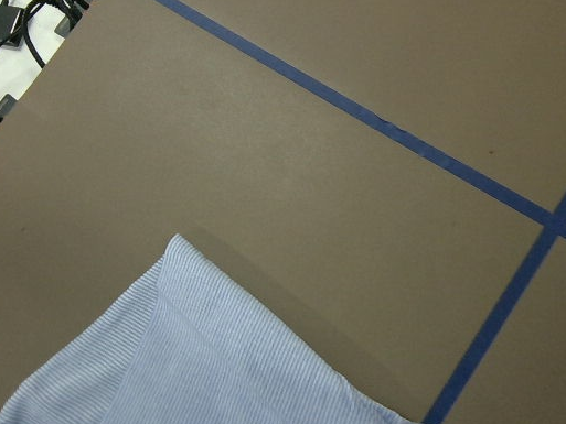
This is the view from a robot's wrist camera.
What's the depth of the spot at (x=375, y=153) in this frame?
about 35.5 cm
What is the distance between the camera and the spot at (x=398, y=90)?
about 36.2 cm
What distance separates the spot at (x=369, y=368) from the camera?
about 32.2 cm
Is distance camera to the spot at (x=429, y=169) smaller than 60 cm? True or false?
true
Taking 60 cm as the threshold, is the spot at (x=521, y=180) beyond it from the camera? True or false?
false
